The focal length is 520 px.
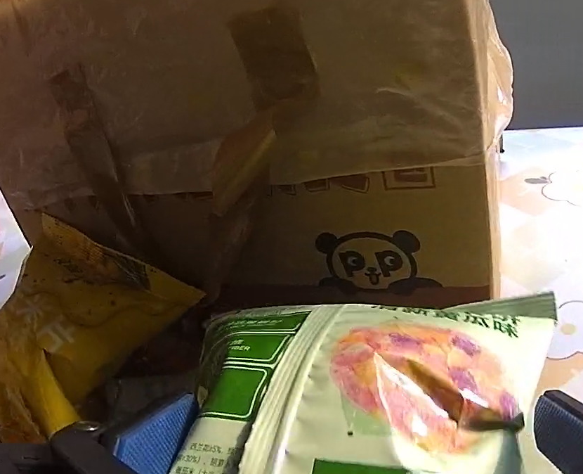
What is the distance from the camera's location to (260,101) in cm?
20.2

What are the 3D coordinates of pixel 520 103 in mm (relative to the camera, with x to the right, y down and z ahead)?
(644, -392, 1378)

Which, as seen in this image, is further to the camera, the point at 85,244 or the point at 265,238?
the point at 85,244

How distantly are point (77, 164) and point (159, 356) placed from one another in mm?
107

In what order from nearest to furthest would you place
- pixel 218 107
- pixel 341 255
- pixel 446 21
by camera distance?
1. pixel 446 21
2. pixel 218 107
3. pixel 341 255

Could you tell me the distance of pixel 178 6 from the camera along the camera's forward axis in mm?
188

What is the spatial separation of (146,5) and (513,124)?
1.439 m

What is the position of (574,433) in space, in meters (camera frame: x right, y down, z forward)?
(0.059, 0.041, 0.094)

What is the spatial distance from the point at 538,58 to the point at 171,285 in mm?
1372

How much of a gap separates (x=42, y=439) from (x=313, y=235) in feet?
0.519

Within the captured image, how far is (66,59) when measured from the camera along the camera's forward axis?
22.2 cm

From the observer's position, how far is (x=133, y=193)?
0.829 feet

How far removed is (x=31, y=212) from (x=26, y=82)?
9.2cm

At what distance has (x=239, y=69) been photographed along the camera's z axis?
19.7 cm

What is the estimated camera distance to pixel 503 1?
1228 millimetres

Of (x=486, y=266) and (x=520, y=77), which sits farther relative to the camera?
(x=520, y=77)

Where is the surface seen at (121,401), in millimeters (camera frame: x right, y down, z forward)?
(-86, 80, 243)

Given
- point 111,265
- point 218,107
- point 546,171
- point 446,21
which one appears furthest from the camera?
point 546,171

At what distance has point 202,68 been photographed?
20.1cm

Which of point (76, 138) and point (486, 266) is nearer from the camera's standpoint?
point (486, 266)

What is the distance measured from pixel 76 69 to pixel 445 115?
0.544 ft

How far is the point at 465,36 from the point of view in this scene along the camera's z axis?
0.162 metres

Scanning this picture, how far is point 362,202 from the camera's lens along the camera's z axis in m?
0.214
